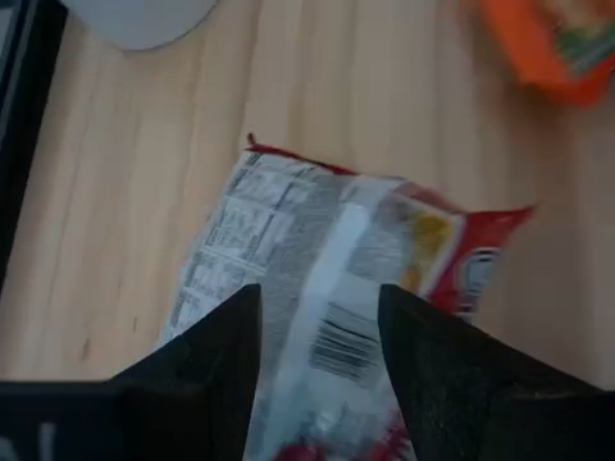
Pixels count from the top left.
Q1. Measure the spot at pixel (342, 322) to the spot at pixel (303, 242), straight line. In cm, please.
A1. 2.8

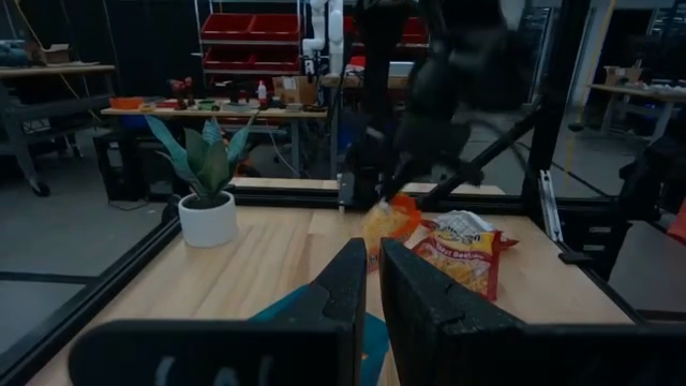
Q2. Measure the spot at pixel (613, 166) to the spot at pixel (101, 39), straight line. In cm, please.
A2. 547.7

